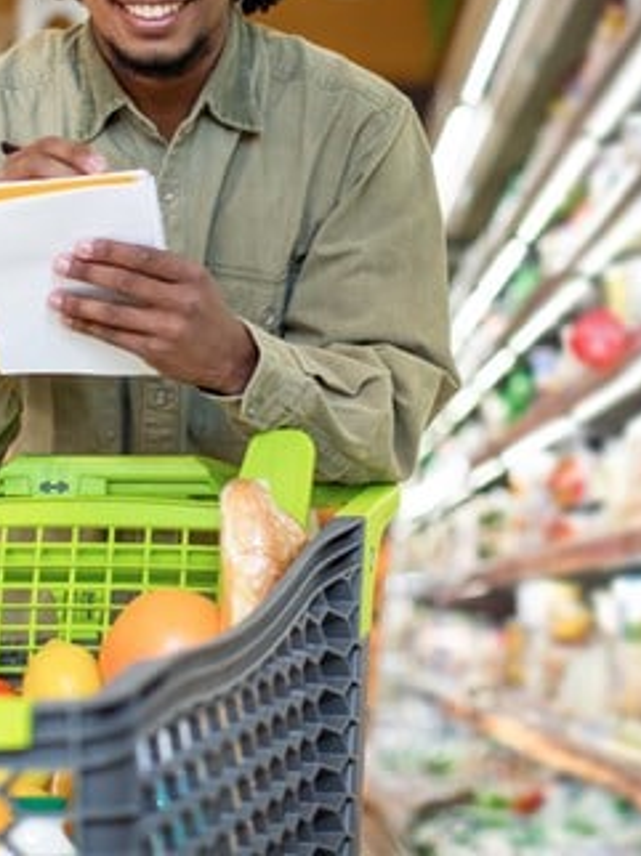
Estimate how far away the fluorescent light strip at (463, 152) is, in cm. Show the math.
Edges: (489, 107), (442, 213)
True size ≈ 32.1 cm
Size in the image = √((489 - 442)² + (213 - 107)²) = 116 px
Focal length ≈ 2600 px
Depth = focal length × true size / size in the image = 2600 × 32.1 / 116 = 719.5 cm
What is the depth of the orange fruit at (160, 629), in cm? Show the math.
Edges: (97, 662), (221, 611)
True size ≈ 9.3 cm
Size in the image = √((221 - 97)² + (662 - 611)²) = 134 px
Depth = focal length × true size / size in the image = 2600 × 9.3 / 134 = 180.4 cm
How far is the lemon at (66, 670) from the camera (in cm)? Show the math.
Edges: (21, 683), (102, 684)
True size ≈ 5.7 cm
Size in the image = √((102 - 21)² + (684 - 683)²) = 81 px
Depth = focal length × true size / size in the image = 2600 × 5.7 / 81 = 183.0 cm
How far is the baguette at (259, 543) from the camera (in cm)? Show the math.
Edges: (237, 477), (237, 624)
True size ≈ 10.4 cm
Size in the image = 624 - 477 = 147 px
Depth = focal length × true size / size in the image = 2600 × 10.4 / 147 = 183.9 cm
